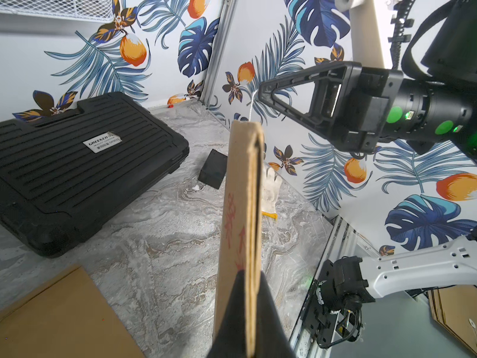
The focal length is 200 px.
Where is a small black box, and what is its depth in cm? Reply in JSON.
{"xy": [213, 169], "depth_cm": 60.3}
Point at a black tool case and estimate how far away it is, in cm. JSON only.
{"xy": [51, 188], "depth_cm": 35.4}
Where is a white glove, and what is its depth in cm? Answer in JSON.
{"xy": [271, 179], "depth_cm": 72.6}
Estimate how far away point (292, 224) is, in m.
0.643
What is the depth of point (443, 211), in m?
0.561
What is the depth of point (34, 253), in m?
0.350
